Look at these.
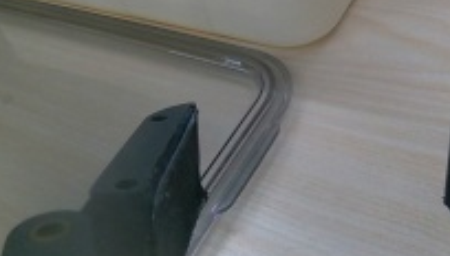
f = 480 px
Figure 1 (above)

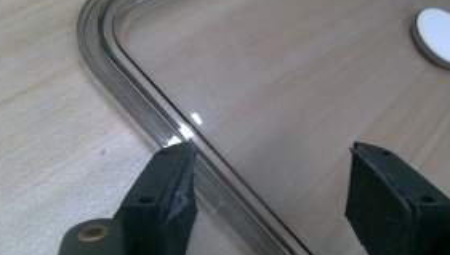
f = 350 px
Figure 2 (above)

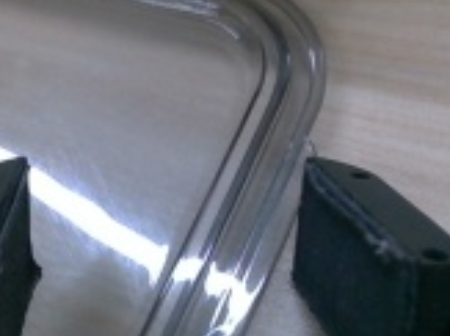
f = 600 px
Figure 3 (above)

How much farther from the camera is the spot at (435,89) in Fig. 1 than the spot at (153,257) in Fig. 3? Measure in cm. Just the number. 7.0
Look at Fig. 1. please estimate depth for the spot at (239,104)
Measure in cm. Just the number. 21.0
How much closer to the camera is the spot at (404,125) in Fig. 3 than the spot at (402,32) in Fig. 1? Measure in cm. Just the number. 8.8
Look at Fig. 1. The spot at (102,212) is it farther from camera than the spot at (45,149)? no
